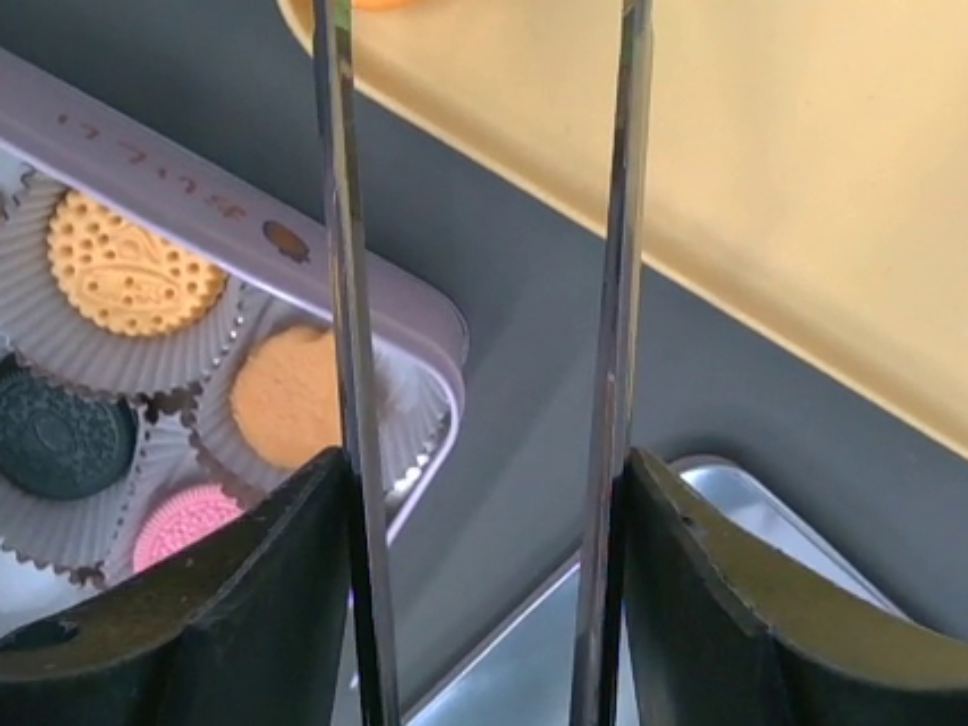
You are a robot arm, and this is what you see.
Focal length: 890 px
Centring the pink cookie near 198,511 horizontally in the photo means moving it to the right.
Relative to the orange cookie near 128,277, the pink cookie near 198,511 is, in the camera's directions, 1.4 cm right, 6.8 cm down and 1.6 cm forward.
